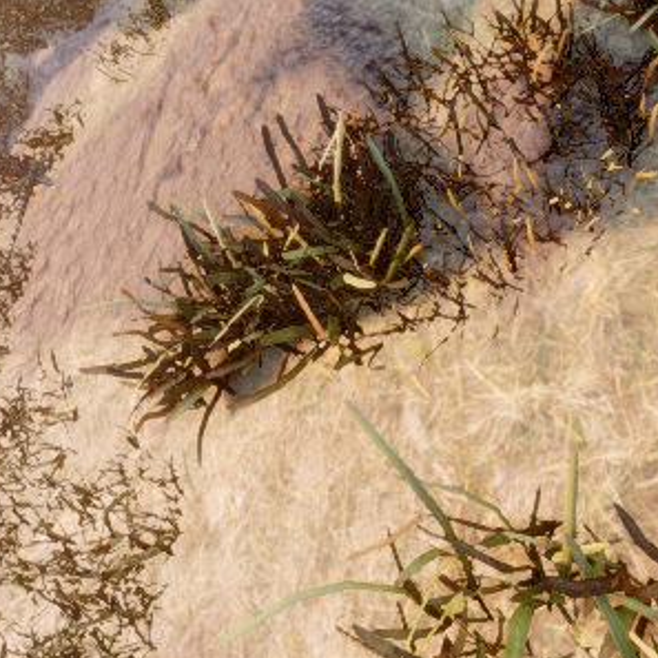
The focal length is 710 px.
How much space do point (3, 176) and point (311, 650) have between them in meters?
8.80

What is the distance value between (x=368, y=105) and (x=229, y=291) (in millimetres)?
2011

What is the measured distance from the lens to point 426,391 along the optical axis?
4.74 m

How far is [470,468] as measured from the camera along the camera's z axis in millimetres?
4370

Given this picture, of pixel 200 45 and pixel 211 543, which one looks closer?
pixel 211 543

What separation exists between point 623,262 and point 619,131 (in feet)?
2.97

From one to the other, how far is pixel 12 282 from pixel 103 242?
1.52m

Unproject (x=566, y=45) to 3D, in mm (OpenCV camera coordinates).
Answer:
(1597, -1913, 4451)

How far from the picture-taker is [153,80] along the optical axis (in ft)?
29.3

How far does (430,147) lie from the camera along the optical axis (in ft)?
16.9

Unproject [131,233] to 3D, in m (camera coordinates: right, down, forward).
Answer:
(-2.19, -1.11, 7.95)

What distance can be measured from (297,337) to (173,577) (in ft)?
6.71

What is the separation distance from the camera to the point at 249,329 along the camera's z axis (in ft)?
18.0

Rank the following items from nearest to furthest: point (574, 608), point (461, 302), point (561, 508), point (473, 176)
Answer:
point (574, 608)
point (561, 508)
point (461, 302)
point (473, 176)

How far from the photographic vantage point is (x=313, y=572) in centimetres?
489

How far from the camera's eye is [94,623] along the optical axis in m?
5.71

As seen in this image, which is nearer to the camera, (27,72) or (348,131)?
(348,131)

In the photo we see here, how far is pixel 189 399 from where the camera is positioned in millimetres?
5633

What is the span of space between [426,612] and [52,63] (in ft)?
36.1

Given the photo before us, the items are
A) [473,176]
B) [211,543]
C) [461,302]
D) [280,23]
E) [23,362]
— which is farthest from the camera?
[23,362]

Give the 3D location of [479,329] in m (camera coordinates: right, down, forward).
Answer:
(0.98, -0.03, 4.60)

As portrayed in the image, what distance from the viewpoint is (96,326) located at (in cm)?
774

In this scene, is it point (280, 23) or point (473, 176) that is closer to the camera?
point (473, 176)
